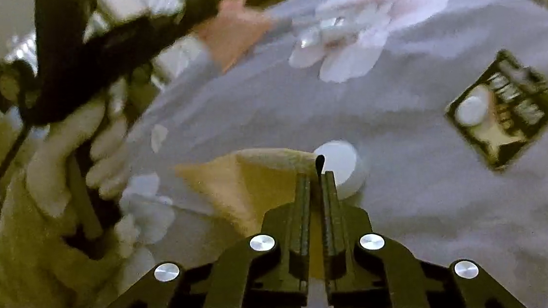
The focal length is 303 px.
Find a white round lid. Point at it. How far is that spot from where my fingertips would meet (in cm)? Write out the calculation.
Where the fingertips would meet: pixel (312, 197), depth ~ 12.9 cm
White round lid: pixel (341, 168), depth ~ 19.4 cm
Forward = object depth - fingertip depth = 19.4 - 12.9 = 6.5 cm
Right of the fingertips ~ 2.0 cm
Down from the fingertips ~ -0.1 cm
Straight-line distance = sqrt(forward**2 + right**2 + down**2) = sqrt(6.5**2 + 2.0**2 + (-0.1)**2) = 6.8 cm
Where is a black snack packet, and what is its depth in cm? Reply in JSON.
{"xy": [504, 109], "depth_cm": 16.8}
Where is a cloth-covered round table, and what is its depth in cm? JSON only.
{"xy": [527, 251], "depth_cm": 11.3}
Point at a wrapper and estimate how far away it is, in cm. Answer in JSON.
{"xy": [231, 34], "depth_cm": 25.9}
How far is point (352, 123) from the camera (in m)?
0.231
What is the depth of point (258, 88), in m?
0.324
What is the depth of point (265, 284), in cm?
6.8
